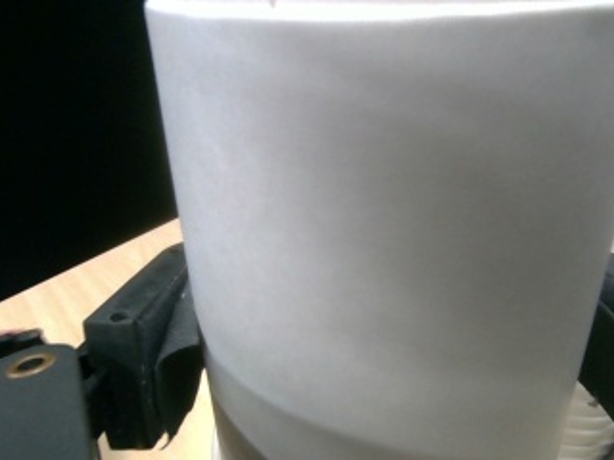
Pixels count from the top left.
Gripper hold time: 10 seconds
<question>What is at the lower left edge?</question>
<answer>a black gripper finger</answer>
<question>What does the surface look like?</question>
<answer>light wood</answer>
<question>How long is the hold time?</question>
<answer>10 seconds</answer>
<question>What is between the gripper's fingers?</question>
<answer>cup</answer>
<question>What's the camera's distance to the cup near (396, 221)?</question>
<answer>1.8 inches</answer>
